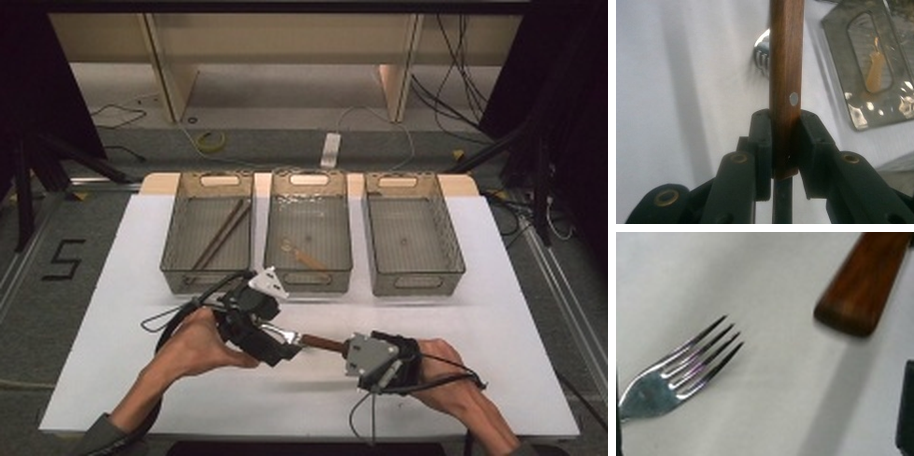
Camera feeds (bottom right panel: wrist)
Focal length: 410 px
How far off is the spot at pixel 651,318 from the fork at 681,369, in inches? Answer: 1.2 inches
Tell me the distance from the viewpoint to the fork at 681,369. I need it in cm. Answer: 20.0 centimetres
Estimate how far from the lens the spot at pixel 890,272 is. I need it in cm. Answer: 12.9 centimetres
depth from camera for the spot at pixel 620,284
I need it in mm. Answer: 210 millimetres
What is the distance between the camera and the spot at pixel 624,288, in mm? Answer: 210 millimetres
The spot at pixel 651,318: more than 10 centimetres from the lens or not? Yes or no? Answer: Yes
